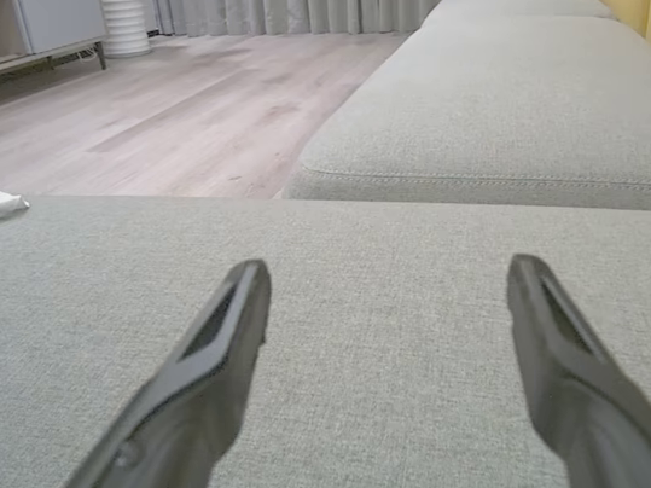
please estimate depth for the surface at [173, 81]
[A] 5.65 m
[B] 2.73 m
[C] 1.32 m
[D] 0.64 m
Answer: [B]
ok so the surface at [542, 133] and the surface at [40, 125], which one is further away from the camera in this shot
[A] the surface at [40, 125]
[B] the surface at [542, 133]
Answer: [A]
In terms of distance from the camera, does the surface at [176, 33] exceed the surface at [180, 400]?
[A] Yes
[B] No
Answer: [A]
The surface at [216, 156] is how far from the camera?
[A] 1.75 m
[B] 0.79 m
[C] 1.18 m
[D] 0.53 m
Answer: [A]
what's the real distance the surface at [180, 400] to the surface at [216, 156]
[A] 1.72 m
[B] 0.92 m
Answer: [A]
